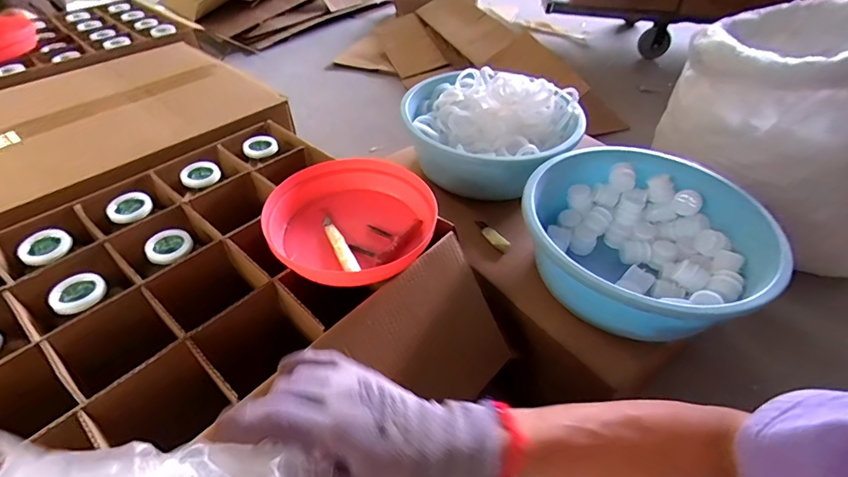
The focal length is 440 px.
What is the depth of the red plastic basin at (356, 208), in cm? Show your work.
Opposite edges: (260, 221), (437, 220)
True size across the line of sight ~ 24.9 cm
Size in the image = sqrt((437 - 260)**2 + (221 - 220)**2) = 177 px
Depth = focal length * true size / size in the image = 440 * 24.9 / 177 = 61.9 cm
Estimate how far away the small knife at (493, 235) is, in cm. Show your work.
Opposite edges: (475, 222), (508, 250)
True size across the line of sight ~ 8.1 cm
Size in the image = sqrt((508 - 475)**2 + (250 - 222)**2) = 43 px
Depth = focal length * true size / size in the image = 440 * 8.1 / 43 = 82.9 cm
